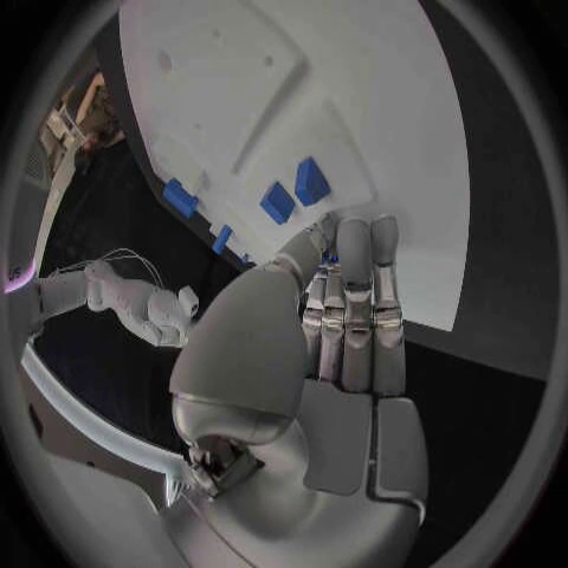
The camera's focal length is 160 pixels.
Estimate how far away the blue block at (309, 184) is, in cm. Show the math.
Real span ≈ 1.9 cm
Opposite edges: (298, 166), (319, 200)
Apparent span = √((319 − 298)² + (200 − 166)²) = 40 px
Depth = focal length × real span / apparent span = 160 × 1.9 / 40 = 7.6 cm
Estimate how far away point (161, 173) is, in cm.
22.4
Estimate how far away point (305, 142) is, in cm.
7.3
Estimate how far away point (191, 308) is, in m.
0.34
